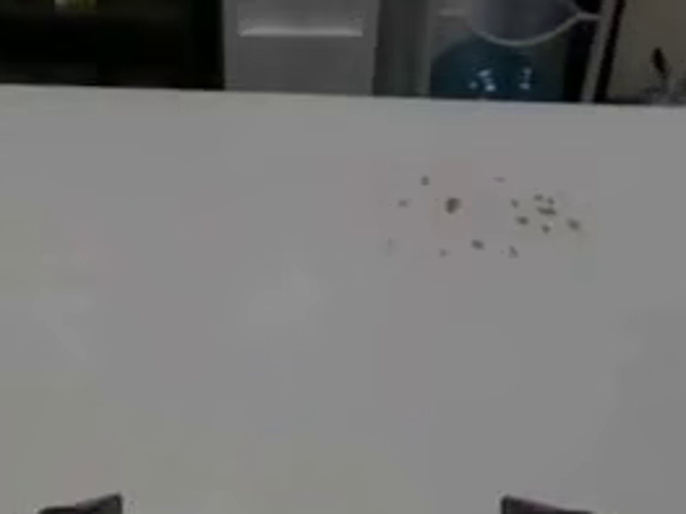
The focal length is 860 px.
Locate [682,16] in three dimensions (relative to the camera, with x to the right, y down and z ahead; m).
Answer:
(0.765, -0.542, 2.063)

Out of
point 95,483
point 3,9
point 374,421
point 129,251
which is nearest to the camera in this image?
point 95,483

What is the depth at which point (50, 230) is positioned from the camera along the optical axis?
1.576ft

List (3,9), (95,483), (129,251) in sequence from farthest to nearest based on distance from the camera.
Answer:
(3,9) > (129,251) > (95,483)

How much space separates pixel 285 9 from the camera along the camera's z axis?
165.5cm

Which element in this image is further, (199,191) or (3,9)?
(3,9)

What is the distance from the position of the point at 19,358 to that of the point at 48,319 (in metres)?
0.029

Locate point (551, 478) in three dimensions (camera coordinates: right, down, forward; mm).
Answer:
(85, 91, 354)

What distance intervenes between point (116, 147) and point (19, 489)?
286mm

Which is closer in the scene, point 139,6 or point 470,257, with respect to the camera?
point 470,257

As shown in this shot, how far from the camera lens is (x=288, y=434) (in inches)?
14.36

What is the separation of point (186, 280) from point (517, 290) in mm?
173

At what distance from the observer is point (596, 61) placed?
5.692ft

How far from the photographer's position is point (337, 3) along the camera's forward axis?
5.429 ft

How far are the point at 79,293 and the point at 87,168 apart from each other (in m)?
0.130

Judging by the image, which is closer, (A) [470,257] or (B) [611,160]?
(A) [470,257]

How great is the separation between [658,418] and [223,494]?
19.5 cm

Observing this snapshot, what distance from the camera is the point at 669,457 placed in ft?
1.208

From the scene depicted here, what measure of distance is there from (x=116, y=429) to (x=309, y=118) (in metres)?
0.310

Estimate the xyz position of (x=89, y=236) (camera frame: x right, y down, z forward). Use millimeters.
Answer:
(-144, -12, 477)

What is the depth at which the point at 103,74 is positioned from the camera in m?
1.998

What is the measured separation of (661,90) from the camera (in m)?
1.993

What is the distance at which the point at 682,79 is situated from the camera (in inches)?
83.81
